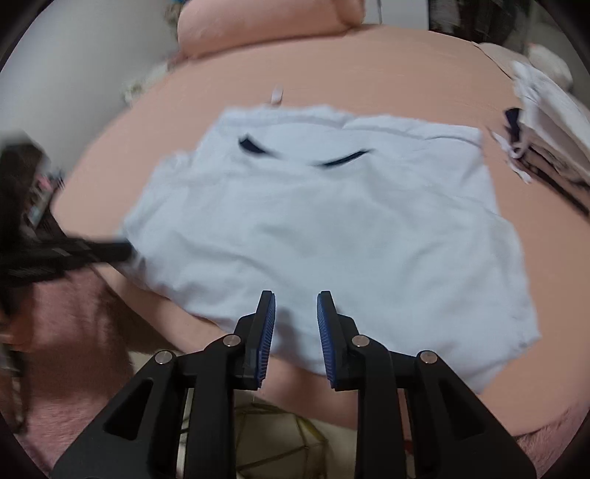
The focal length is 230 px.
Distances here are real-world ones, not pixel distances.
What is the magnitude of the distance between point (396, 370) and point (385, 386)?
1.5 cm

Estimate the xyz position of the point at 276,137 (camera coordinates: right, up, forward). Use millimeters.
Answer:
(-20, 125, 243)

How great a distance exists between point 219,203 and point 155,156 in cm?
21.9

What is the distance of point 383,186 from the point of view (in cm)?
17.6

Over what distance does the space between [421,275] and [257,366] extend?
0.389ft

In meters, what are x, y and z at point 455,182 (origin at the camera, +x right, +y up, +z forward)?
(0.150, 0.058, 0.167)

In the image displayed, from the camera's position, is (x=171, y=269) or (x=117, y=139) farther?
(x=117, y=139)

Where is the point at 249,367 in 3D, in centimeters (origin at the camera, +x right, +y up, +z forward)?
(-1.5, -4.2, 6.8)

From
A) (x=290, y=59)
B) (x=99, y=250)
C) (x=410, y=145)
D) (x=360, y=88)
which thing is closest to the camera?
(x=99, y=250)

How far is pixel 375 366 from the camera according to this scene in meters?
0.064

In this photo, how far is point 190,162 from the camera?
269 millimetres

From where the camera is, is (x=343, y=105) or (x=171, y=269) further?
(x=343, y=105)

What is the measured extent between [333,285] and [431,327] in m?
0.072

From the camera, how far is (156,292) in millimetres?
179

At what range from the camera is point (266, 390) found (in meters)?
0.130

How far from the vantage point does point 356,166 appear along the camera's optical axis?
0.194 meters

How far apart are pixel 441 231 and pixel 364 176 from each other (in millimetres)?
80

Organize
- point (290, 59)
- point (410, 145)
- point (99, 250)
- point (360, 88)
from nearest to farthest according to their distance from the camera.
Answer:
1. point (99, 250)
2. point (410, 145)
3. point (360, 88)
4. point (290, 59)

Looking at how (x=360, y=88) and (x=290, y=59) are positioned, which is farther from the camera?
(x=290, y=59)

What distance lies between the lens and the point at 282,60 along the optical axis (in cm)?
42.4

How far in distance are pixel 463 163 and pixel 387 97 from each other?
0.496 ft

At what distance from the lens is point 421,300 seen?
12.7 centimetres

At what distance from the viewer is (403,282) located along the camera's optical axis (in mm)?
136
